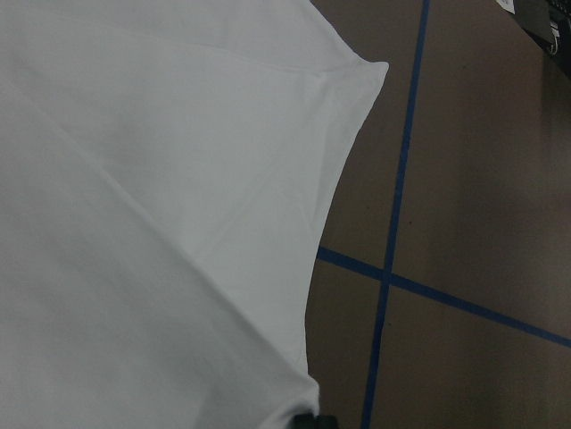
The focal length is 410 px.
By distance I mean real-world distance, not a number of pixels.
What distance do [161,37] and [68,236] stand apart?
14.0 cm

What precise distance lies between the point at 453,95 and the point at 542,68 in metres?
0.252

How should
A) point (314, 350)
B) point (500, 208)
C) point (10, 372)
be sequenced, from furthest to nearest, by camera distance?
1. point (500, 208)
2. point (314, 350)
3. point (10, 372)

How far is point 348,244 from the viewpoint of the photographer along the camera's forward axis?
1.108ft

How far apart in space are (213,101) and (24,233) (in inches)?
5.50

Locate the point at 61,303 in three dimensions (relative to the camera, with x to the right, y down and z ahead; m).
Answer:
(-0.112, 0.043, 0.206)

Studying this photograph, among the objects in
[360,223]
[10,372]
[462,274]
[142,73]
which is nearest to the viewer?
[10,372]

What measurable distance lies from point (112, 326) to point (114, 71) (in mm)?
146

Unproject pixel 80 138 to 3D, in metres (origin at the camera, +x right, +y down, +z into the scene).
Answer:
(-0.114, -0.044, 0.229)

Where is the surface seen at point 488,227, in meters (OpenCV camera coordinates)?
(0.225, 0.012, 0.461)

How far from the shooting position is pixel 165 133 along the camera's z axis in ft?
0.843

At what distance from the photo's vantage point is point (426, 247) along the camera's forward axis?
0.394 m

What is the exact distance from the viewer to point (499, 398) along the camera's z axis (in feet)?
1.422

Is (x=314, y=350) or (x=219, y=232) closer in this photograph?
(x=219, y=232)

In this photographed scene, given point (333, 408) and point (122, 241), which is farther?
point (333, 408)

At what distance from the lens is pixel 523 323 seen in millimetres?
479

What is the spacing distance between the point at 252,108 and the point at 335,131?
0.073 meters

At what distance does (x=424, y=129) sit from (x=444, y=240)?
11.3 cm

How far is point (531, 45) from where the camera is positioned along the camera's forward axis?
58.7cm

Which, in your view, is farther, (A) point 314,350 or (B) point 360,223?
(B) point 360,223

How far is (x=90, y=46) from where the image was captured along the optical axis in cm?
23.9

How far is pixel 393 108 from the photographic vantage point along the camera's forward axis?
39.3cm

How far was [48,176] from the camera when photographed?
0.208m
